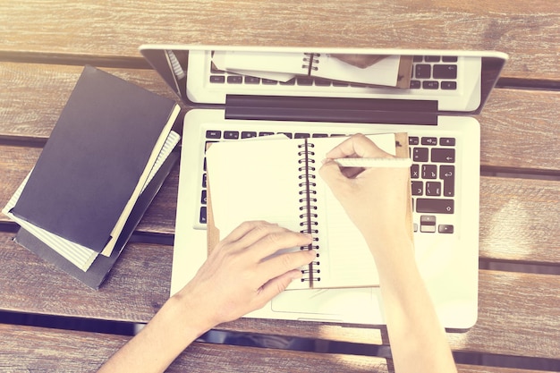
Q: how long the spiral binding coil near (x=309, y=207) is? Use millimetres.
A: 150 millimetres
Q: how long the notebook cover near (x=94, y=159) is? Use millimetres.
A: 177 millimetres
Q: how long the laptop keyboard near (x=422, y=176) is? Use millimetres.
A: 266 millimetres
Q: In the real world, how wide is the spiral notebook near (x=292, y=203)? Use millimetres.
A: 219 millimetres
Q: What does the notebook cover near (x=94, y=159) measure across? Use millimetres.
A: 103 millimetres
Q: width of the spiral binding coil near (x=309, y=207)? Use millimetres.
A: 17 millimetres
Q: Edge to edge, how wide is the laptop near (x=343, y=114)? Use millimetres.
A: 302 millimetres
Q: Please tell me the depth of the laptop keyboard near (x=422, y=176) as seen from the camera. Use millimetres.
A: 794 millimetres
